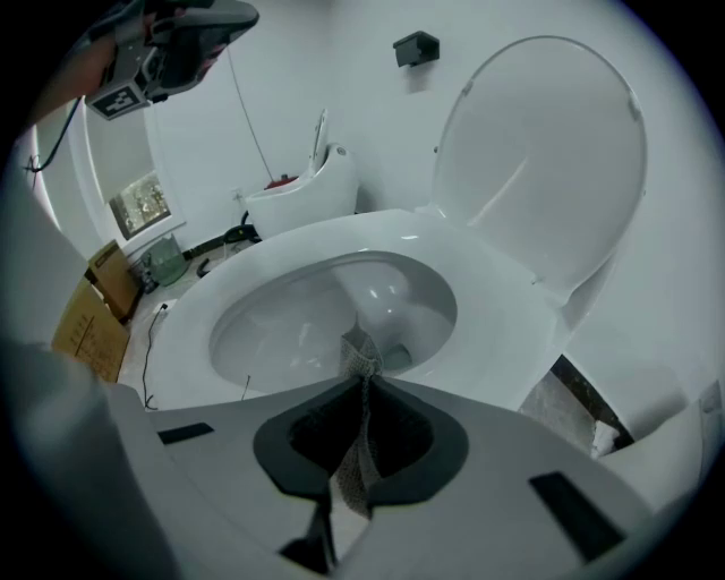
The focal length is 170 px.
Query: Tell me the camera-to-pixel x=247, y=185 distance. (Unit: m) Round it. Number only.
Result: 1.21
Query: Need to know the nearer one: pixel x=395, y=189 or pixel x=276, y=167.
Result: pixel x=395, y=189
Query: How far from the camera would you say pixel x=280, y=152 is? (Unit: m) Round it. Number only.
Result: 1.18
